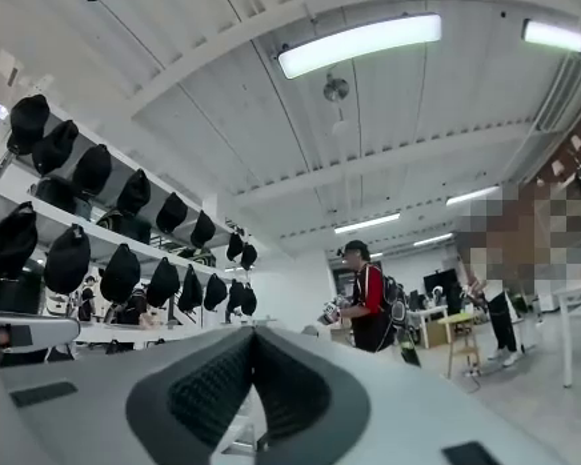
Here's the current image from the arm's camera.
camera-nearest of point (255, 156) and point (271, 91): Point (271, 91)
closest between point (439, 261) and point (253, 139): Point (253, 139)
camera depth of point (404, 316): 1.50m
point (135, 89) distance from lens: 1.20m
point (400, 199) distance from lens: 3.68m
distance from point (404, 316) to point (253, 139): 2.22m
